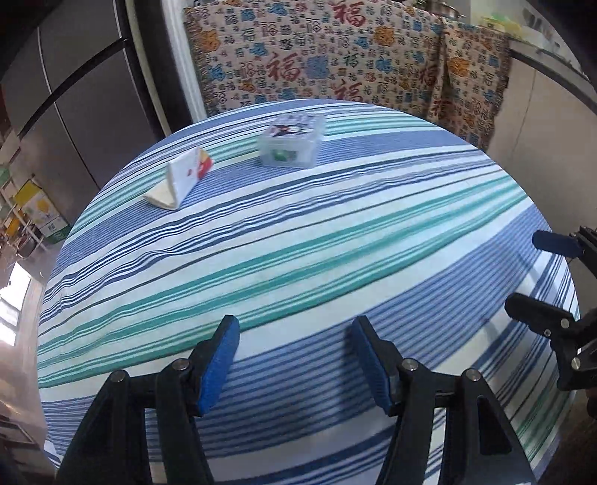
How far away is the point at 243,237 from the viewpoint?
15.9 centimetres

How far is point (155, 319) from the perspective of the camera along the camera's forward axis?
0.403ft

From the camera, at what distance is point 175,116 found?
1.983ft

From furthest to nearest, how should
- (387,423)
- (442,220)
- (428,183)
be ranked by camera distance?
(428,183), (442,220), (387,423)

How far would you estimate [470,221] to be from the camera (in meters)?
0.16

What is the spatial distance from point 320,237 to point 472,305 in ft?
0.38

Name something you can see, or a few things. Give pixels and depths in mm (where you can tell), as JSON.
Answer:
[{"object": "clear plastic box", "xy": [293, 141]}, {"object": "striped round table", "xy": [299, 261], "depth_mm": 144}, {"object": "patterned cloth", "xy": [336, 56]}, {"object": "steel fridge", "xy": [75, 93]}]

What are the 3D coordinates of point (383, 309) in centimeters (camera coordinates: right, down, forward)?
(5.0, 2.9, 12.1)

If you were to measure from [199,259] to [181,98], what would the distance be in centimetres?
73.9

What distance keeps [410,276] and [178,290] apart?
14.9 cm

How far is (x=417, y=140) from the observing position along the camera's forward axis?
248 mm

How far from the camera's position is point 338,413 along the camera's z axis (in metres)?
0.09

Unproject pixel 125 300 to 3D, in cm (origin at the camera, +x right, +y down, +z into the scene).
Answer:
(-12.4, 3.1, 13.1)

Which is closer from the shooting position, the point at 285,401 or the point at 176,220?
the point at 285,401

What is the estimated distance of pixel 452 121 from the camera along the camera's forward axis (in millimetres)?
657

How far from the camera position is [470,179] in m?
0.20

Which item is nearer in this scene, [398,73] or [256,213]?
[256,213]

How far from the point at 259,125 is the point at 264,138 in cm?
12.3
